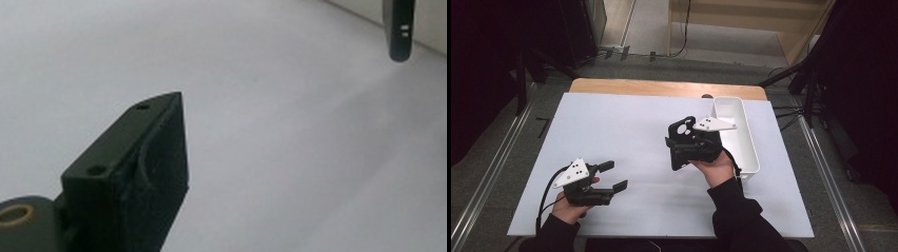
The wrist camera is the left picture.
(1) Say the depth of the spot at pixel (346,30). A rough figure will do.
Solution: It's about 36 cm away.
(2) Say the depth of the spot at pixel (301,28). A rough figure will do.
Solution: It's about 36 cm away.
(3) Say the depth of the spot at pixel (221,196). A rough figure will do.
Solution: It's about 21 cm away.
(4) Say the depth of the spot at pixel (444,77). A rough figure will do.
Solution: It's about 32 cm away.
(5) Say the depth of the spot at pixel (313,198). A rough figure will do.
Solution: It's about 22 cm away.
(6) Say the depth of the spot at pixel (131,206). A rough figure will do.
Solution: It's about 7 cm away.
